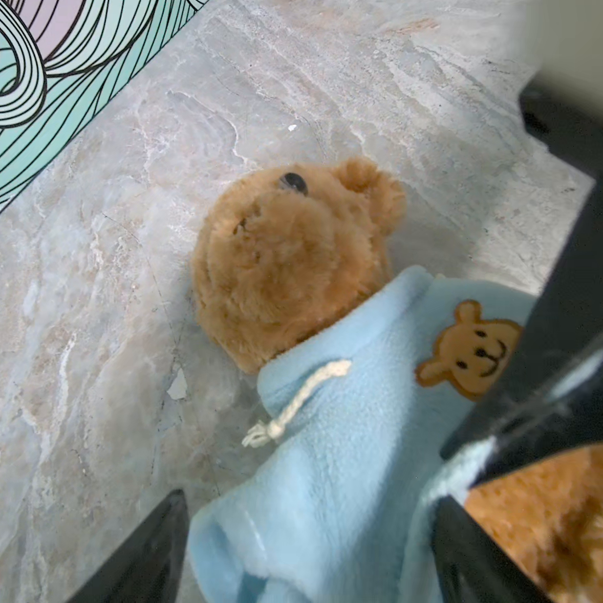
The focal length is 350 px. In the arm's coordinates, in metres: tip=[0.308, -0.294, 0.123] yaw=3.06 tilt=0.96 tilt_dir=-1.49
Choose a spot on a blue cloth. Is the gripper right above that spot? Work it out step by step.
Blue cloth: pixel (304, 535)
Going straight down, the gripper lands at: (311, 503)
Gap right in the picture ≈ -0.001 m
Gap up in the picture ≈ -0.008 m
Picture right, in the arm's axes = (cos(yaw), sin(yaw)) = (cos(3.06), sin(3.06)) = (-0.997, 0.082)
Picture up, in the arm's axes = (-sin(yaw), cos(yaw)) = (-0.082, -0.997)
Move = gap right · picture right + gap up · picture up = -0.001 · (-0.997, 0.082) + (-0.008) · (-0.082, -0.997) = (0.002, 0.008) m
Goal = tip + move = (0.308, -0.294) + (0.002, 0.008) = (0.310, -0.286) m
Distance to move = √(0.002² + 0.008²) = 0.008 m
Lined up (within 0.02 m)? 0.008 < 0.02, so yes
